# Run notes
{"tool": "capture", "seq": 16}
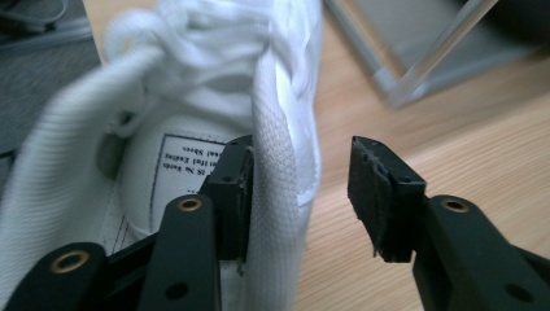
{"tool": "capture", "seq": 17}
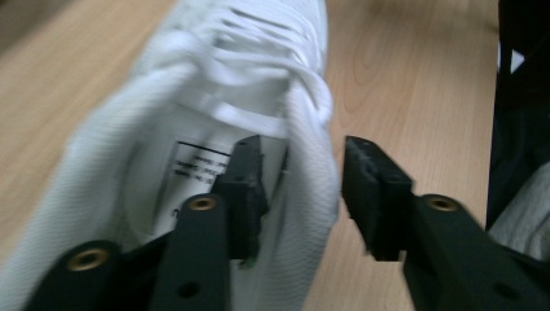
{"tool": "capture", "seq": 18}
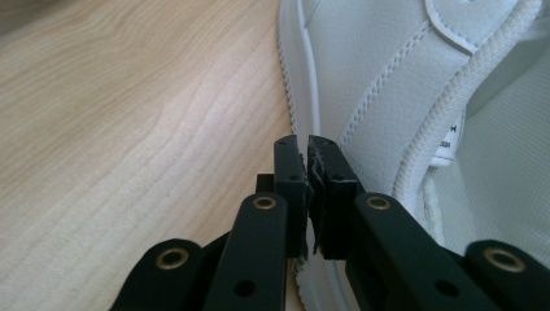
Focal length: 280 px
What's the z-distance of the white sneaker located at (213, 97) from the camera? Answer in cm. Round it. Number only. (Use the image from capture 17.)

10

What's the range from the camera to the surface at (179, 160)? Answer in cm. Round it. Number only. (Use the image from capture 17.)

10

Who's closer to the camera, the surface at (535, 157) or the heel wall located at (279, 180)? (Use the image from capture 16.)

heel wall located at (279, 180)

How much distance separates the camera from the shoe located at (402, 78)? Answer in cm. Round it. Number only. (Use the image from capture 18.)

9

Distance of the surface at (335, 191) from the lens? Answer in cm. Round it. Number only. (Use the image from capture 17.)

9

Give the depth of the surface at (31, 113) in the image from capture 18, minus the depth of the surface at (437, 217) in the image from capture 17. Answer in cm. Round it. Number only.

6

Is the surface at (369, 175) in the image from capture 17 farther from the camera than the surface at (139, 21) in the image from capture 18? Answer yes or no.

No.

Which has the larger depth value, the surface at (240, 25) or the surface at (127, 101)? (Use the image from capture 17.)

surface at (240, 25)

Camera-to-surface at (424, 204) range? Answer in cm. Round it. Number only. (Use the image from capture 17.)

7

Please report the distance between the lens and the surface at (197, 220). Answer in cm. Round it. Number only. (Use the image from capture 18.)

13

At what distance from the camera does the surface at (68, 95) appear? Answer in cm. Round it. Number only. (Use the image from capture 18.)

13

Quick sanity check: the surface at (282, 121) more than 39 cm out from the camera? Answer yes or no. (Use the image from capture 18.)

No.

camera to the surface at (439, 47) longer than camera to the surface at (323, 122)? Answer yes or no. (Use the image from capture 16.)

No.

